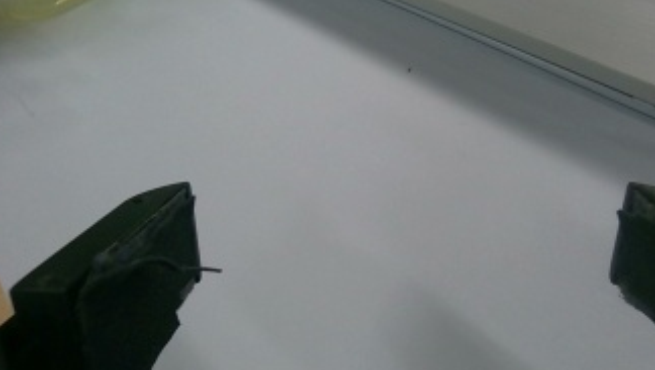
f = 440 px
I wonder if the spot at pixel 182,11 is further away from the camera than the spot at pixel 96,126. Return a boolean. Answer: True
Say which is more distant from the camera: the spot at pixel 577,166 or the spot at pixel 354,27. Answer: Looks like the spot at pixel 354,27.
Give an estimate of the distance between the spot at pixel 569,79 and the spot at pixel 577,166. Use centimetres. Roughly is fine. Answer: Roughly 5 cm in a straight line.
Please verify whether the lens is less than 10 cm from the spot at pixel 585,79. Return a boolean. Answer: False
